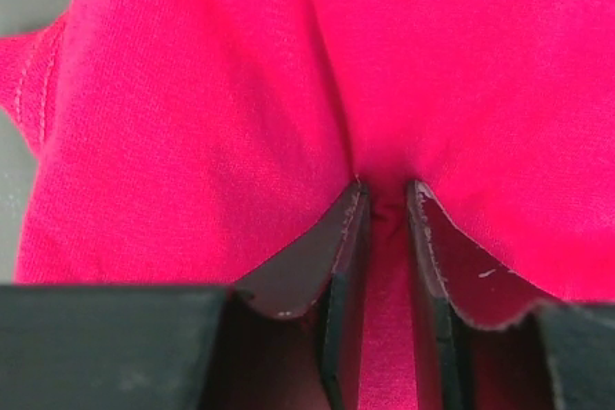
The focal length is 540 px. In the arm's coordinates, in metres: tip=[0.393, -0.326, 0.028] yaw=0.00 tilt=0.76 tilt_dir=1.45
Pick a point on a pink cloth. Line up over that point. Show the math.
Pink cloth: pixel (535, 4)
Where the gripper would land: (385, 195)
Error right in the image ≈ 0.036 m
Error up in the image ≈ 0.050 m
Image right, in the arm's axes = (cos(yaw), sin(yaw)) = (cos(0.00), sin(0.00)) = (1.000, 0.000)
Image up, in the arm's axes = (-sin(yaw), cos(yaw)) = (0.000, 1.000)
Move = error right * image right + error up * image up = 0.036 * (1.000, 0.000) + 0.050 * (0.000, 1.000) = (0.036, 0.050) m
Target = tip + move = (0.393, -0.326) + (0.036, 0.050) = (0.429, -0.276) m
Distance to move = sqrt(0.036^2 + 0.050^2) = 0.062 m
Lined up before the move (within 0.02 m)? 0.062 >= 0.02, so no
